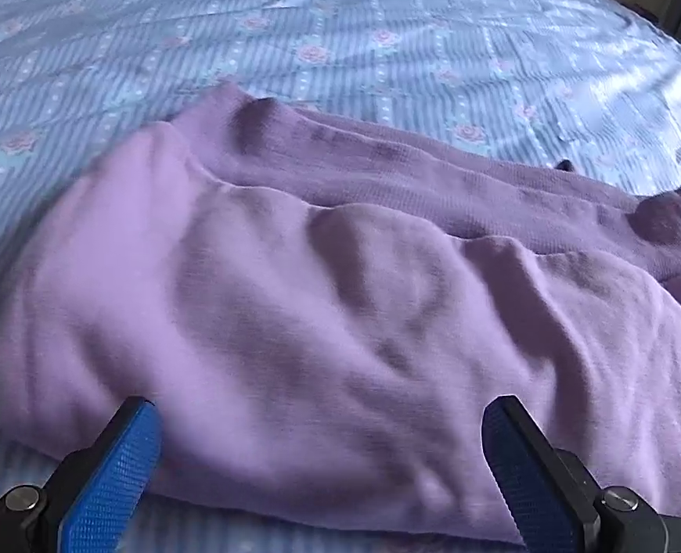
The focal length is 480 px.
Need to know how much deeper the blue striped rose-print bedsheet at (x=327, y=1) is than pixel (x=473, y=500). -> 291 mm
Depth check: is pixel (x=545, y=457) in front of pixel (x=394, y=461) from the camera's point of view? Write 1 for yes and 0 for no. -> 1
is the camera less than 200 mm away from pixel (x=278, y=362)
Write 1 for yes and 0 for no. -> 1
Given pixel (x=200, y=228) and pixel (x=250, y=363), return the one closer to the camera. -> Pixel (x=250, y=363)
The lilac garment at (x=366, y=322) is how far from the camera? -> 156 mm
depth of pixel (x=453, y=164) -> 244 mm
